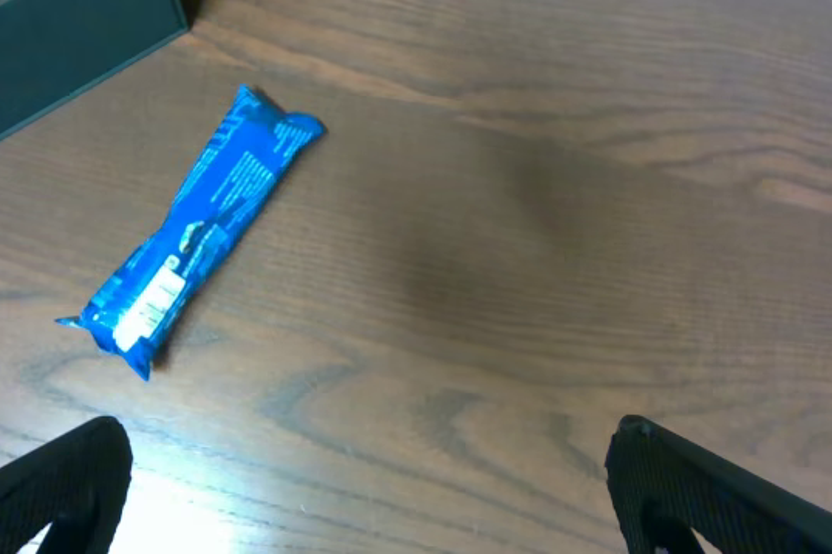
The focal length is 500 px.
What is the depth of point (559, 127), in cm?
35.5
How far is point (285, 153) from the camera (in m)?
0.292
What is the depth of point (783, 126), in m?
0.373
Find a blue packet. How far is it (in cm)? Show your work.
Position in the image: (259, 141)
Edges: (104, 348), (276, 106)
Apparent size = √((276 - 104)² + (348 - 106)²) = 297 px
True size ≈ 16.7 cm
Distance from the camera = focal length · true size / apparent size = 500 · 16.7 / 297 = 28.1 cm
